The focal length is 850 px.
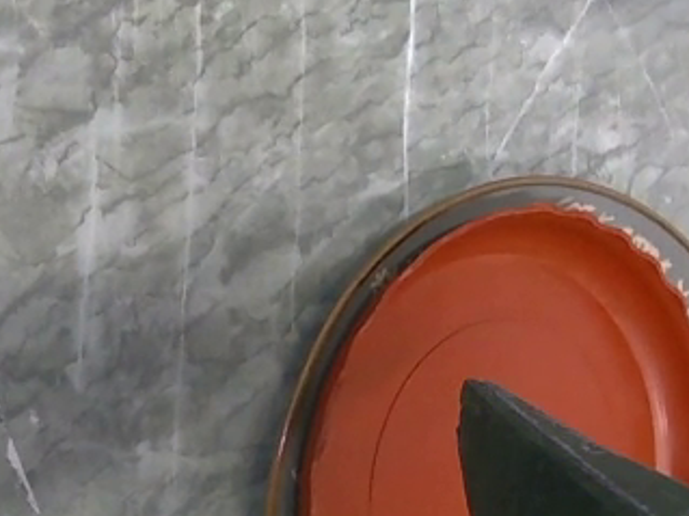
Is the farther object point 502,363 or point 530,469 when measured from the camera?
point 502,363

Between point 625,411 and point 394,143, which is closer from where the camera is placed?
point 394,143

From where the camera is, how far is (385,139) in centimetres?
27.8

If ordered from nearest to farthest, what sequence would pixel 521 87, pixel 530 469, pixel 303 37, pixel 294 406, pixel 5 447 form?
1. pixel 530 469
2. pixel 5 447
3. pixel 294 406
4. pixel 303 37
5. pixel 521 87

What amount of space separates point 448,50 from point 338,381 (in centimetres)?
12.6

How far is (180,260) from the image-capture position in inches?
9.34

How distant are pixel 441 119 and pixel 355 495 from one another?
0.13m

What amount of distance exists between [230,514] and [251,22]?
146 mm

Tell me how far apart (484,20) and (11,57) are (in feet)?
0.54

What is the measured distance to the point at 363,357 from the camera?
244mm

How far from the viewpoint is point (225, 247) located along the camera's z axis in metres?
0.24

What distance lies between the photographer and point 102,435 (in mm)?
222

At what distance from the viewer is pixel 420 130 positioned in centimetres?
28.5

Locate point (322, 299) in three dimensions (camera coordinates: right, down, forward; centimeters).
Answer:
(-0.7, 1.3, 26.1)

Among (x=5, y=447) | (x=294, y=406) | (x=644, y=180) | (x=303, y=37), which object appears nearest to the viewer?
(x=5, y=447)

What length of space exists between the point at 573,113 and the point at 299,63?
11.5 centimetres

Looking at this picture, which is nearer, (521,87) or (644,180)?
(521,87)

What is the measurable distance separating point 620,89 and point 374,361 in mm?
160

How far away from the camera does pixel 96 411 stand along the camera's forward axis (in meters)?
0.22

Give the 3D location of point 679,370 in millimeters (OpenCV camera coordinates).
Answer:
(118, 40, 312)

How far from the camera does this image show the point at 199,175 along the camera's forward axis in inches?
9.52

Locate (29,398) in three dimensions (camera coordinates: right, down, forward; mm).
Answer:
(-82, 37, 212)

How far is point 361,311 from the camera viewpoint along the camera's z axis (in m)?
0.24
